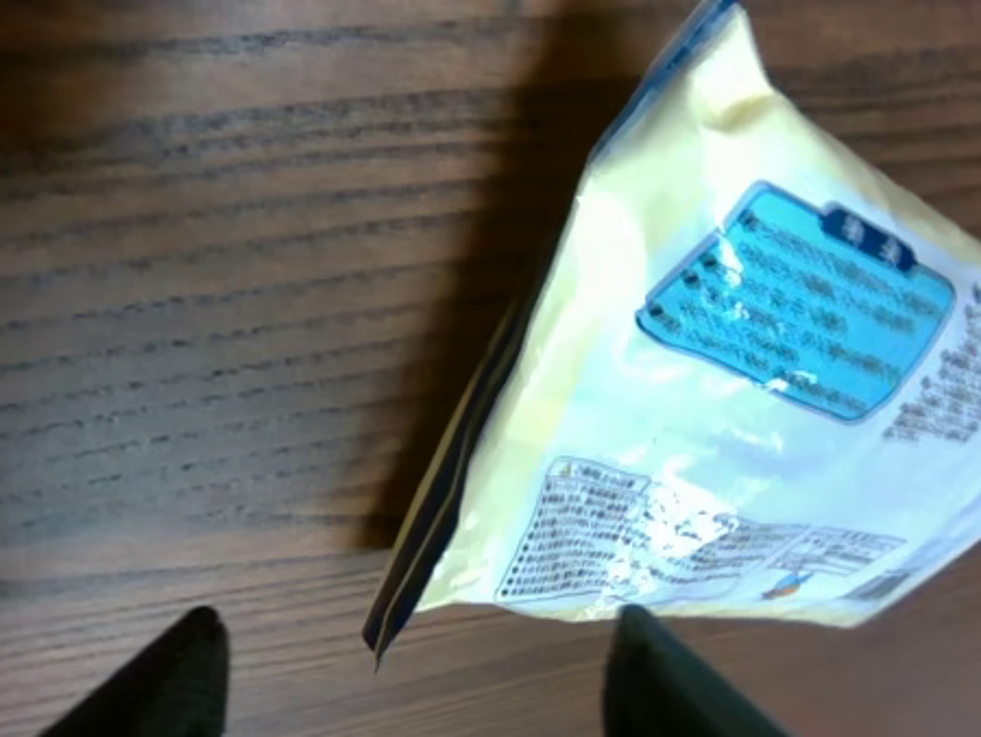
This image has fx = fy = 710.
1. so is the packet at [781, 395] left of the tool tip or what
No.
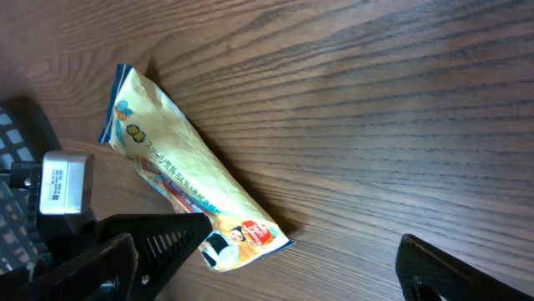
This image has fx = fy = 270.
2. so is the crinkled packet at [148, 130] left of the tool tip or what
Yes.
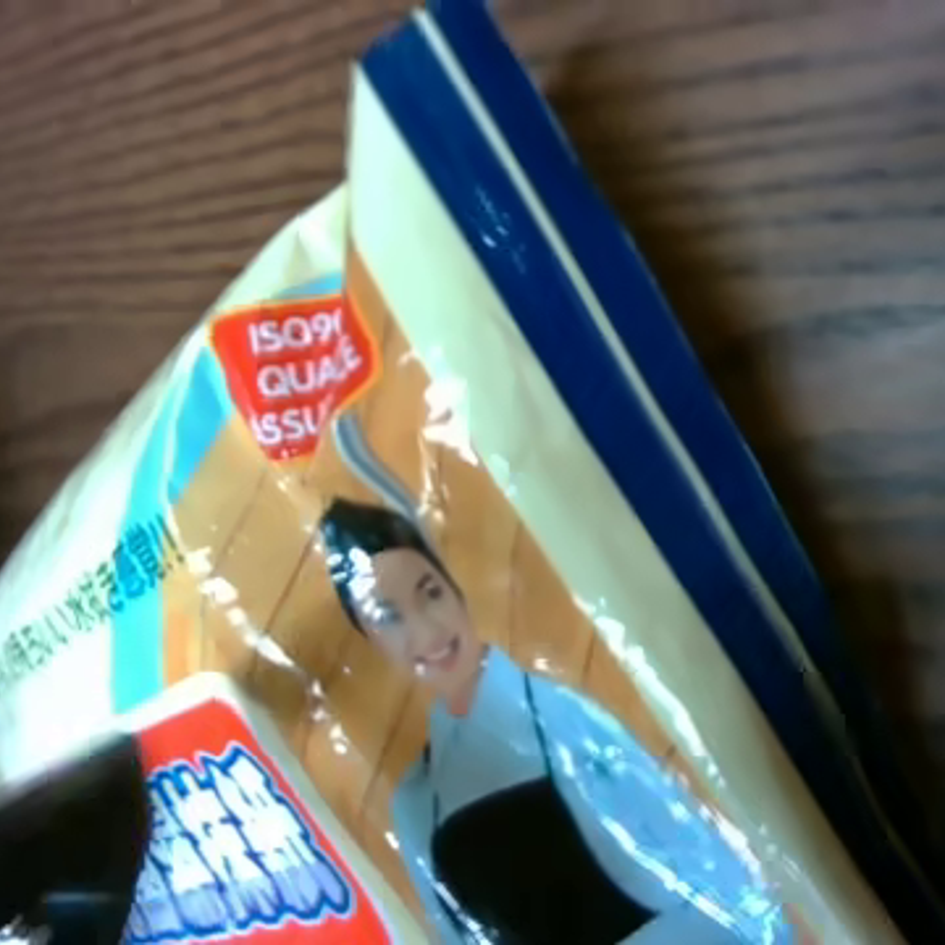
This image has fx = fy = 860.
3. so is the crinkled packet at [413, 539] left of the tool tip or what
Yes.
